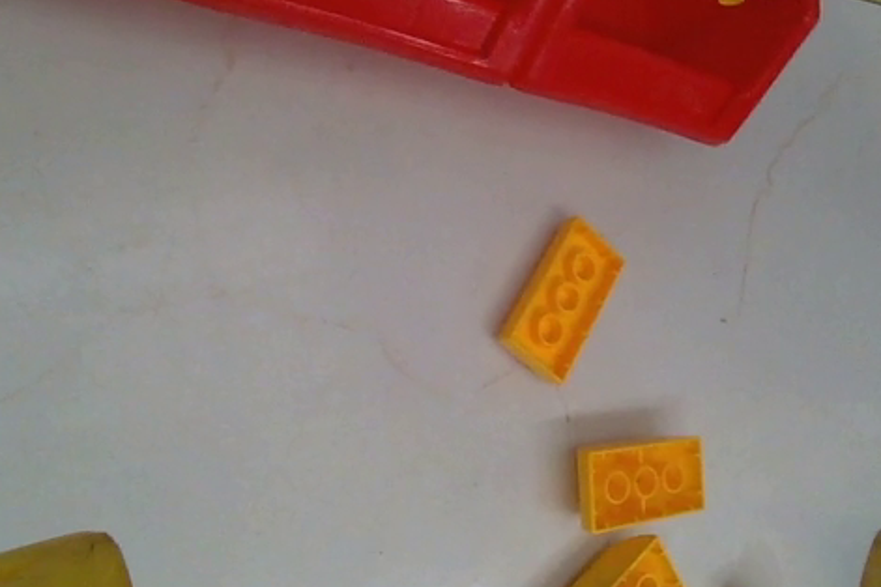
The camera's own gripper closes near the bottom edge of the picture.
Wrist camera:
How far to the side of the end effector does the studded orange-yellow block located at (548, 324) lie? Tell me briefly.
It's 24 millimeters right.
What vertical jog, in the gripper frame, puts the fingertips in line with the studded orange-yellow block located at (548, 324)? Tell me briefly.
Move the gripper 68 millimeters down.
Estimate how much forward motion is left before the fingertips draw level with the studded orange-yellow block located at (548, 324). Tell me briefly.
196 millimeters or so.
